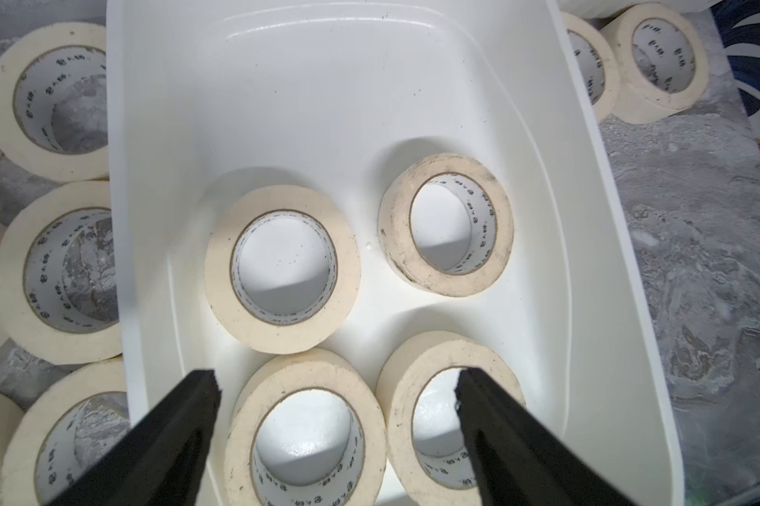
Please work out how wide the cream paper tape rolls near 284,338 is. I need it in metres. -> 0.11m
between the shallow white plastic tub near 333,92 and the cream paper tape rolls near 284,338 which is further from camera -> The shallow white plastic tub
